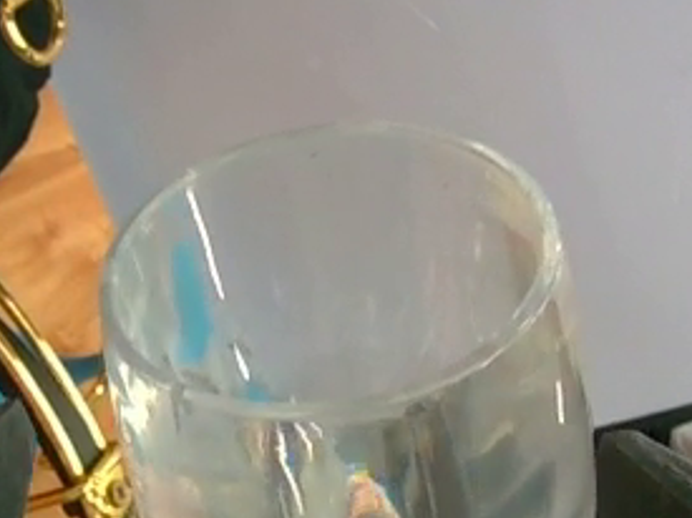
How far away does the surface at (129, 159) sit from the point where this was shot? 938 millimeters
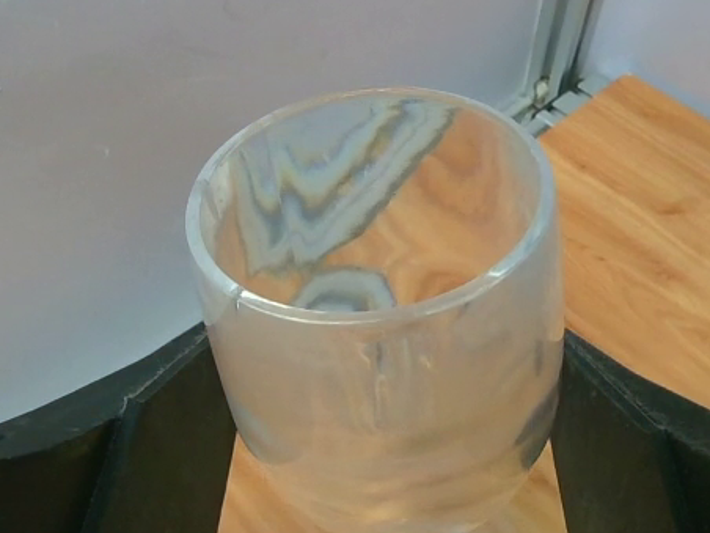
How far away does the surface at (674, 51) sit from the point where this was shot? 392 millimeters
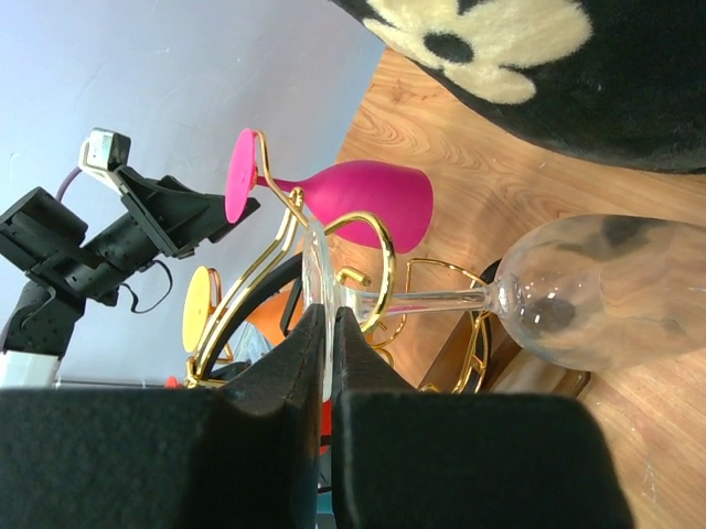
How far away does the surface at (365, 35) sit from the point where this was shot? 777 millimeters
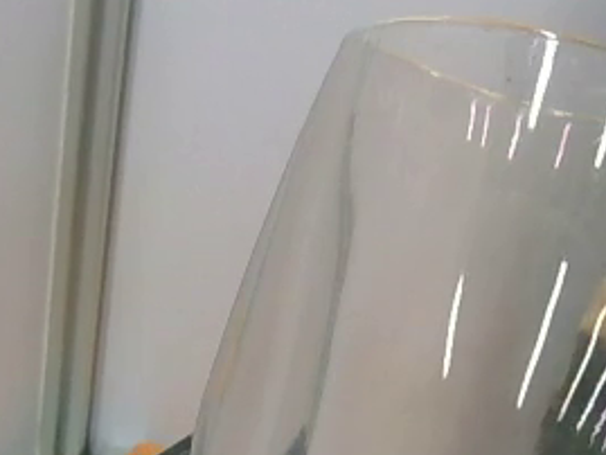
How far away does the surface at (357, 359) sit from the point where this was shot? 89 millimeters
